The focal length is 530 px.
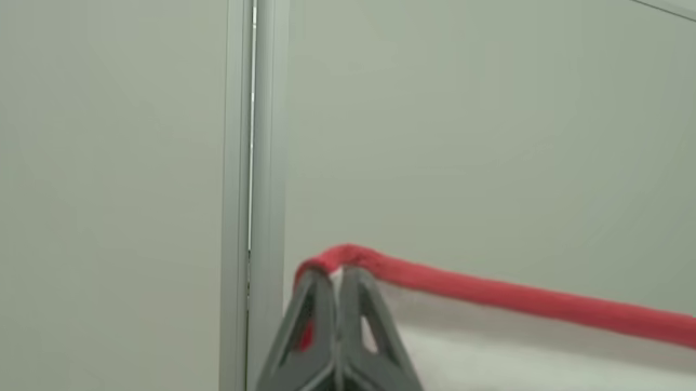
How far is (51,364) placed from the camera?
1.606ft

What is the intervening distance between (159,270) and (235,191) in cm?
11.7

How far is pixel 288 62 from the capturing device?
630mm

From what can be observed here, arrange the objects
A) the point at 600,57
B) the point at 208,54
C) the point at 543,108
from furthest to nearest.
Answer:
1. the point at 600,57
2. the point at 543,108
3. the point at 208,54

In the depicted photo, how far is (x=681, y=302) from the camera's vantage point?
880 mm

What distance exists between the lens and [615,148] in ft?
2.782

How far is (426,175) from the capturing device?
69.1 centimetres

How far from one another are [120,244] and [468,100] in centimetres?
47.5

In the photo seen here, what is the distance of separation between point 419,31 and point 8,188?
1.669 ft

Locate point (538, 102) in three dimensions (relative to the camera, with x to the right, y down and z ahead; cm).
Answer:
(27.8, -13.5, 78.7)

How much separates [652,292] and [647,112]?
0.978 feet

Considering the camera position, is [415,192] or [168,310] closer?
[168,310]

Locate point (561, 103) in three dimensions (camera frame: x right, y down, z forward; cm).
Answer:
(31.9, -13.7, 80.6)

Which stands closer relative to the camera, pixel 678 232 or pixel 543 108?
pixel 543 108

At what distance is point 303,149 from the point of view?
0.624 m

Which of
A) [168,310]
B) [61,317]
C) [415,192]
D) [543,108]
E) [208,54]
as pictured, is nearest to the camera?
[61,317]

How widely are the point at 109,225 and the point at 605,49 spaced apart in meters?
0.774

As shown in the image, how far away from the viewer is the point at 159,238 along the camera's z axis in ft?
1.807

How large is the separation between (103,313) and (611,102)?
2.591 ft

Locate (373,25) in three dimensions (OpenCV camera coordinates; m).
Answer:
(0.032, -0.211, 0.682)

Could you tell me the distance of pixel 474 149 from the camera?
0.728 metres

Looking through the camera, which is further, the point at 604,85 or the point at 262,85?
the point at 604,85

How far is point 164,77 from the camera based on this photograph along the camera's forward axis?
575mm
